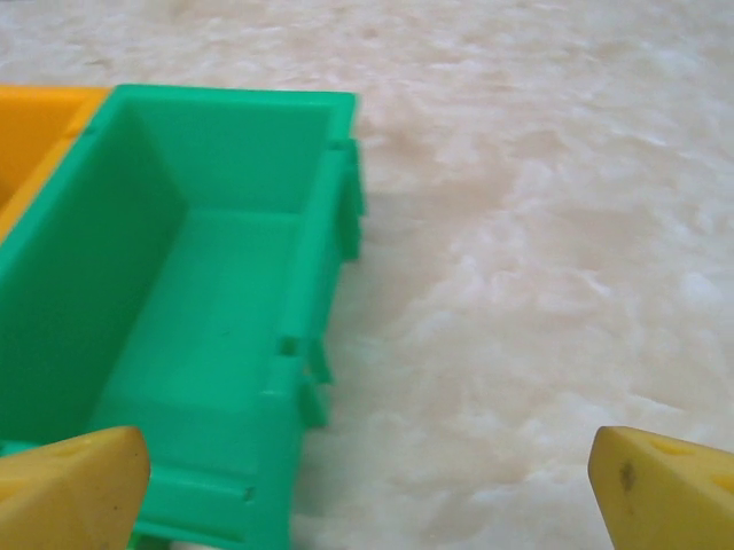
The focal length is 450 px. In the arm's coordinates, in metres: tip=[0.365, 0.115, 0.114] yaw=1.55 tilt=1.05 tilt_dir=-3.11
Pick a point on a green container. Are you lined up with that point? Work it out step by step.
Green container: at (169, 268)
Going straight down, the gripper lands at: (392, 515)
Offset right in the image: about -0.119 m
Offset up in the image: about 0.123 m
Image right, in the arm's axes = (cos(yaw), sin(yaw)) = (cos(1.55), sin(1.55)) = (0.021, 1.000)
Image up, in the arm's axes = (-sin(yaw), cos(yaw)) = (-1.000, 0.021)
Move = offset right * image right + offset up * image up = -0.119 * (0.021, 1.000) + 0.123 * (-1.000, 0.021) = (-0.125, -0.116) m
Target = tip + move = (0.365, 0.115) + (-0.125, -0.116) = (0.240, -0.001) m
Length of the move = sqrt((-0.125)^2 + (-0.116)^2) = 0.171 m
Lined up (within 0.02 m)? 0.171 >= 0.02, so no
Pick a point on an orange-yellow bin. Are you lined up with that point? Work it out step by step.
Orange-yellow bin: at (41, 119)
Going straight down, the gripper lands at: (392, 515)
Offset right in the image: about -0.172 m
Offset up in the image: about 0.175 m
Image right, in the arm's axes = (cos(yaw), sin(yaw)) = (cos(1.55), sin(1.55)) = (0.021, 1.000)
Image up, in the arm's axes = (-sin(yaw), cos(yaw)) = (-1.000, 0.021)
Move = offset right * image right + offset up * image up = -0.172 * (0.021, 1.000) + 0.175 * (-1.000, 0.021) = (-0.179, -0.168) m
Target = tip + move = (0.365, 0.115) + (-0.179, -0.168) = (0.186, -0.053) m
Length of the move = sqrt((-0.179)^2 + (-0.168)^2) = 0.245 m
Lined up (within 0.02 m)? 0.245 >= 0.02, so no
